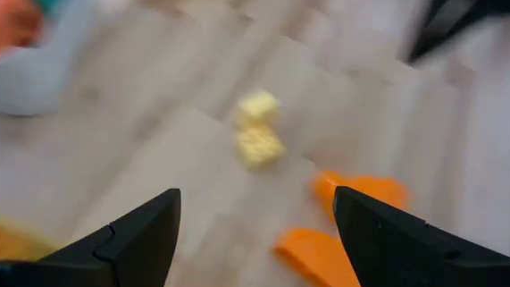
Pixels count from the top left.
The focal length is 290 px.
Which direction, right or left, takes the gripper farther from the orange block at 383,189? Left.
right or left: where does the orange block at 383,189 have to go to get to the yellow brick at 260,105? Left.
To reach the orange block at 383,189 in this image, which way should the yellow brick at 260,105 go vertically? Down.
